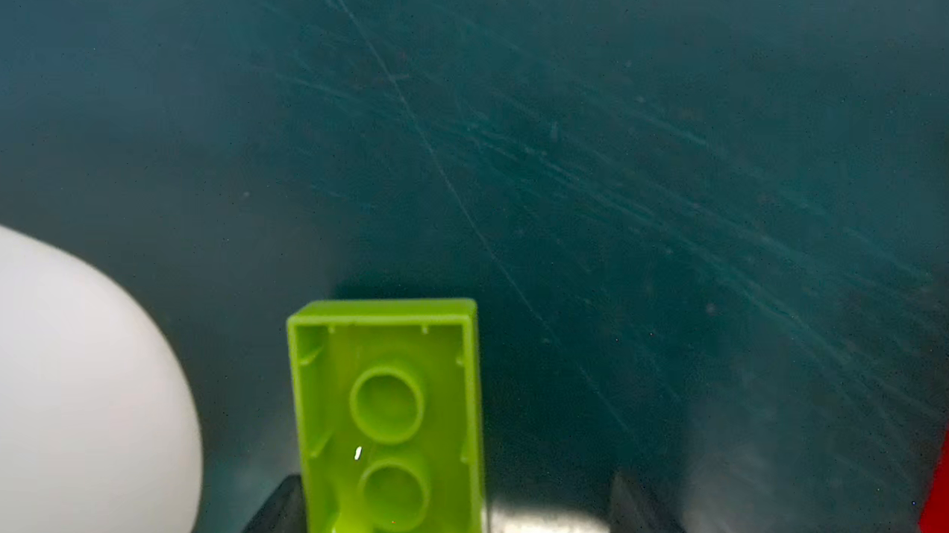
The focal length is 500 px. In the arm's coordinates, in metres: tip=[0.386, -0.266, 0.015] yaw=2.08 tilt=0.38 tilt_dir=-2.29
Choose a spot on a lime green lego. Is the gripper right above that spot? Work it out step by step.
Lime green lego: at (391, 450)
Spot straight below the gripper: (455, 484)
Error right in the picture: about -0.009 m
Error up in the picture: about 0.013 m
Picture right, in the arm's axes = (cos(yaw), sin(yaw)) = (cos(2.08), sin(2.08)) = (-0.487, 0.873)
Picture up, in the arm's axes = (-sin(yaw), cos(yaw)) = (-0.873, -0.487)
Move = error right * picture right + error up * picture up = -0.009 * (-0.487, 0.873) + 0.013 * (-0.873, -0.487) = (-0.007, -0.014) m
Goal = tip + move = (0.386, -0.266) + (-0.007, -0.014) = (0.379, -0.280) m
Length of the move = sqrt((-0.007)^2 + (-0.014)^2) = 0.016 m
Lined up (within 0.02 m)? 0.016 < 0.02, so yes
